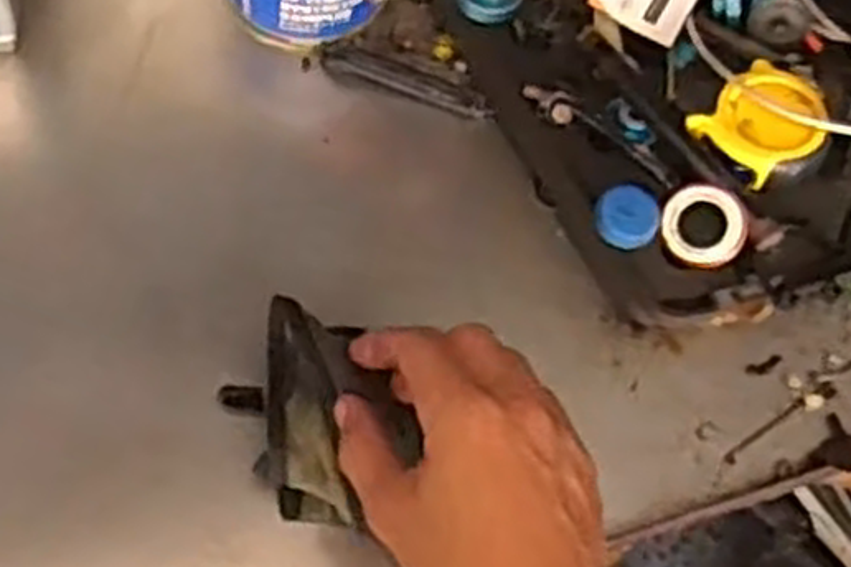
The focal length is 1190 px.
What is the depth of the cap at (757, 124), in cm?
59.3
